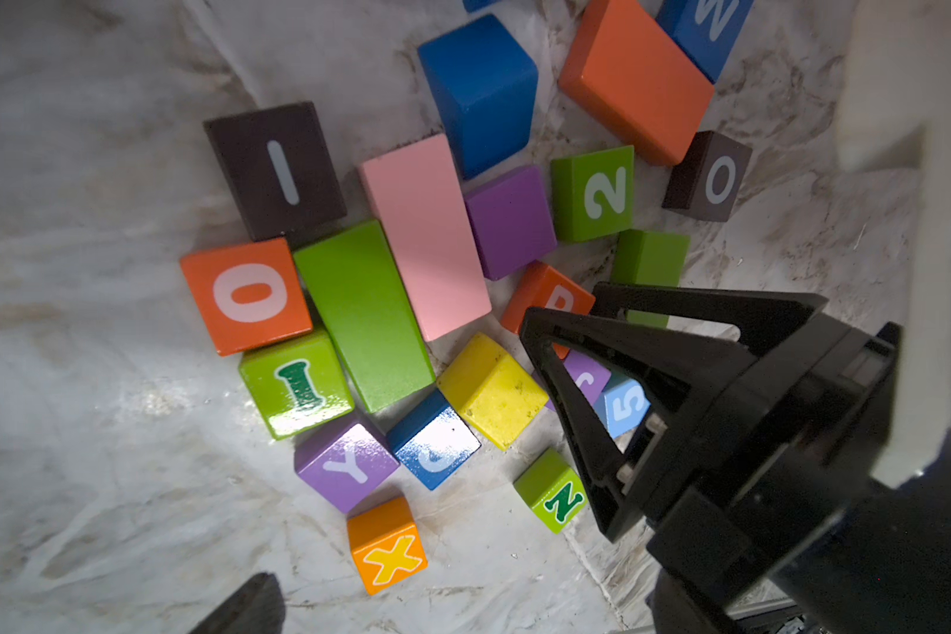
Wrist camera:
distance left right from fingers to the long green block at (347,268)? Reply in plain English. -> I need to move sideways to line up with the long green block at (347,268), and the move is 39 millimeters left.
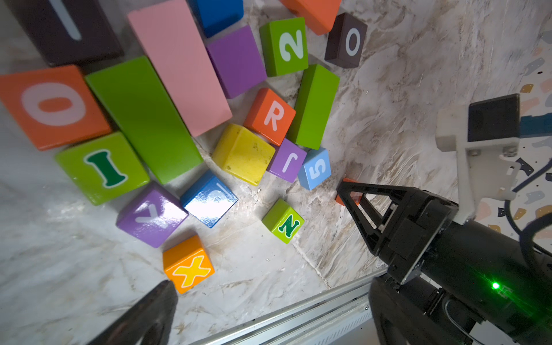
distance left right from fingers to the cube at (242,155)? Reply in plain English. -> I need to move sideways to line up with the cube at (242,155), and the move is 19 millimeters left.
